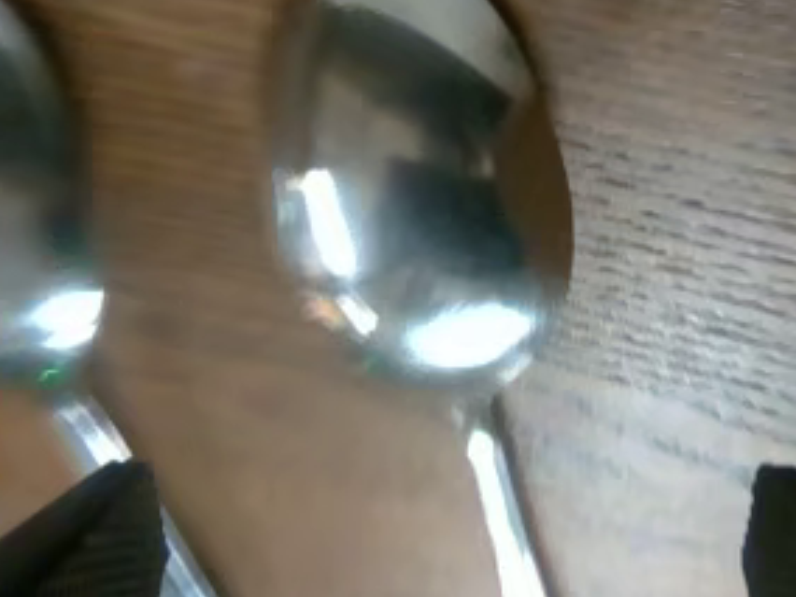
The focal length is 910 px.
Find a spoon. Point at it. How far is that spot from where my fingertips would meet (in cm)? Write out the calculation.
Where the fingertips would meet: at (441, 507), depth ≈ 9.5 cm
Spoon: at (416, 163), depth ≈ 13.0 cm
Ahead = object depth − fingertip depth = 13.0 − 9.5 = 3.5 cm
Right of the fingertips ≈ -0.4 cm
Down from the fingertips ≈ -3.6 cm
Straight-line distance = √(ahead² + right² + down²) = √(3.5² + (-0.4)² + (-3.6)²) = 5.0 cm
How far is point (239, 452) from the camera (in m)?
0.167
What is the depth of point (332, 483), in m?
0.169
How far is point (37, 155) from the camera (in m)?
0.136
